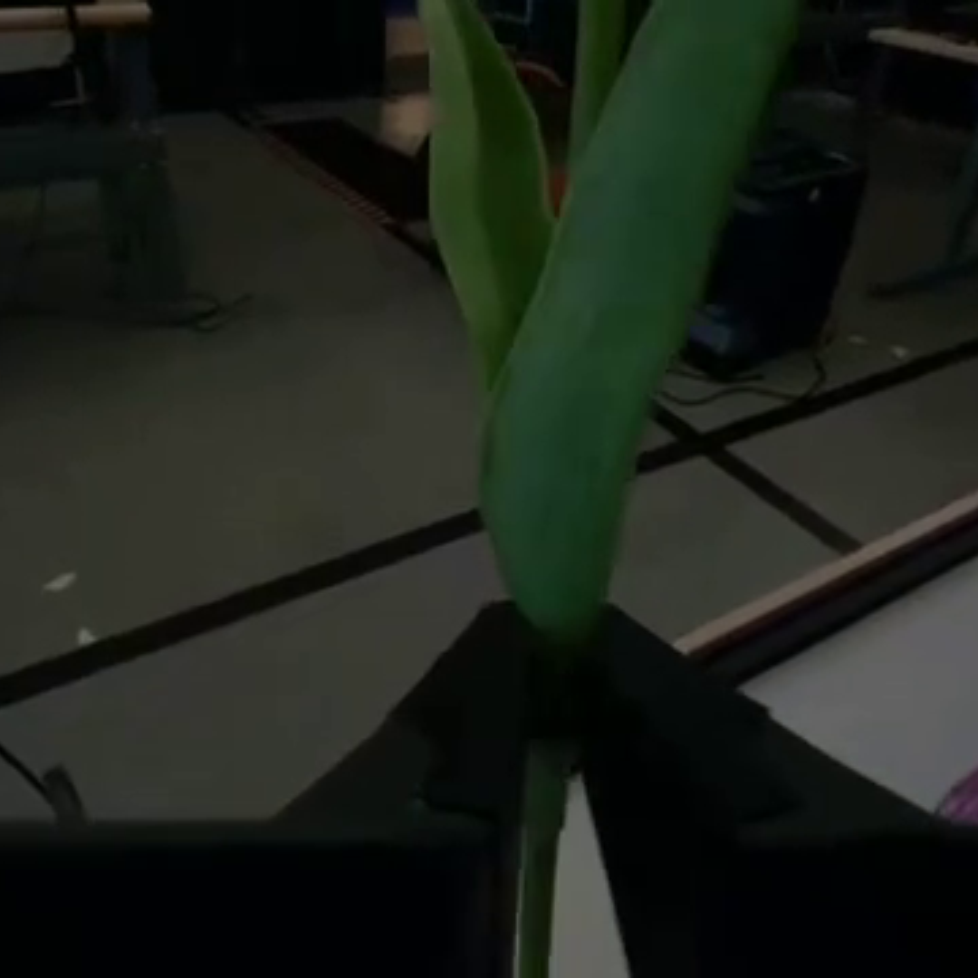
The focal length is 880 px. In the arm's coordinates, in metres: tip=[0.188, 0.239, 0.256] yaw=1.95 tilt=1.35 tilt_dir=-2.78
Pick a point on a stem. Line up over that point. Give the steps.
Stem: pixel (547, 751)
Spot straight below the gripper: (559, 650)
Gap right in the picture ≈ -0.003 m
Gap up in the picture ≈ -0.017 m
Picture right, in the arm's axes = (cos(yaw), sin(yaw)) = (cos(1.95), sin(1.95)) = (-0.370, 0.929)
Picture up, in the arm's axes = (-sin(yaw), cos(yaw)) = (-0.929, -0.370)
Move = gap right × picture right + gap up × picture up = -0.003 × (-0.370, 0.929) + (-0.017) × (-0.929, -0.370) = (0.017, 0.004) m
Target = tip + move = (0.188, 0.239) + (0.017, 0.004) = (0.205, 0.243) m
Length of the move = √(0.017² + 0.004²) = 0.017 m
Lined up already (within 0.02 m)? 0.017 < 0.02, so yes
